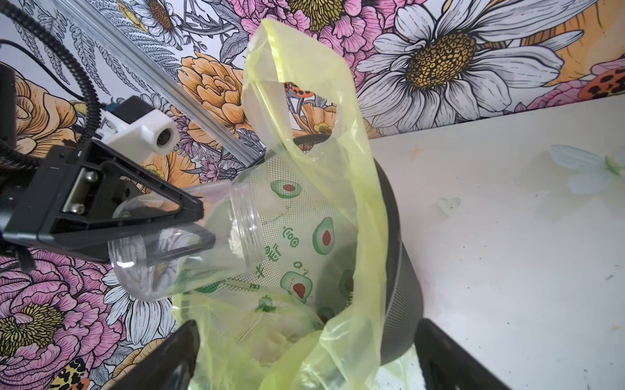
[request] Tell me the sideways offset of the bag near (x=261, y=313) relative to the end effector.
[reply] 0.06 m left
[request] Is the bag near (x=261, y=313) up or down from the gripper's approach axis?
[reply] Down
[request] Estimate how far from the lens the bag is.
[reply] Approx. 0.28 m
